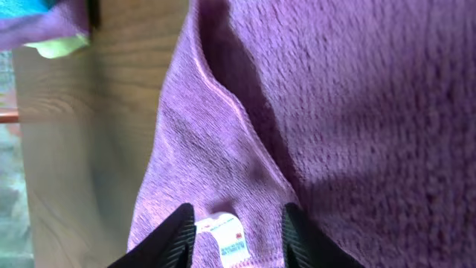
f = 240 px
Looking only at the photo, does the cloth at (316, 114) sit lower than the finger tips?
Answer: No.
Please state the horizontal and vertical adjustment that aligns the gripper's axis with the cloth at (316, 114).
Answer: You'd move 3.1 cm to the right and 3.9 cm up.
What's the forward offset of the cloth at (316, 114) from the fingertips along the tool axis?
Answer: 1.6 cm more.
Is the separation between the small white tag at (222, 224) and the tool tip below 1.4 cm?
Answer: No
